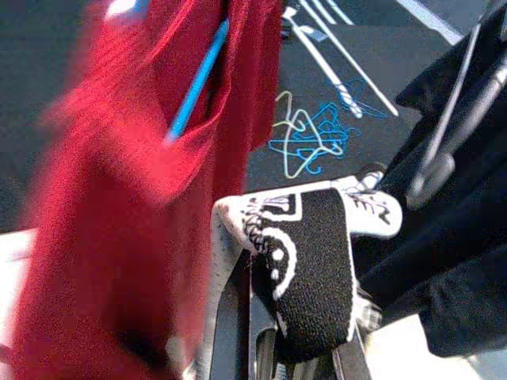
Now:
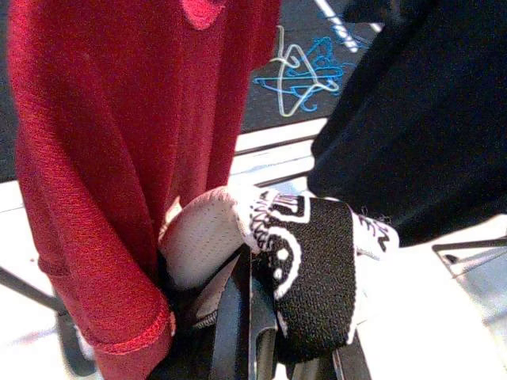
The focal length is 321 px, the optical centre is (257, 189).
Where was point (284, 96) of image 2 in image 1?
[289, 158]
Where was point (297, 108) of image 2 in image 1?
[301, 170]
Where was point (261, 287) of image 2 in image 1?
on the gripper
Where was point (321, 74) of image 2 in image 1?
[326, 138]
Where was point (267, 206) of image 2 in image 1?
on the gripper
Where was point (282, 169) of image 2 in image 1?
hidden
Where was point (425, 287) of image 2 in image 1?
[432, 366]
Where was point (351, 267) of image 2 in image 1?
on the gripper
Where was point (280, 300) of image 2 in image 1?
on the gripper
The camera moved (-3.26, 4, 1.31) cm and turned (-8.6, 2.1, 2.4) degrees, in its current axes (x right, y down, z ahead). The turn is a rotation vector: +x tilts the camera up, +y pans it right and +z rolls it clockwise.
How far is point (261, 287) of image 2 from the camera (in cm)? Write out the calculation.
Same point in image 1: it moves with the camera, so can't triangulate
Depth by eye ~ 8.0 cm
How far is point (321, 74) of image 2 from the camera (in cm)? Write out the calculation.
Same point in image 1: (326, 138)
Lens distortion: small
With the camera's turn undone = (326, 138) rotated by (8.6, -2.1, -2.4) degrees = (313, 85)
Disparity in y = 85 - 74 = 11 px
Pixels from centre = 85 - 189 = -104 px
Depth = (focal length * move down - pixels from centre * move ahead) / disparity = (321 * 4 - (-104) * 1.31) / 11 = (1284 - (-136.24)) / 11 = 1420.24 / 11 = 129.1 cm
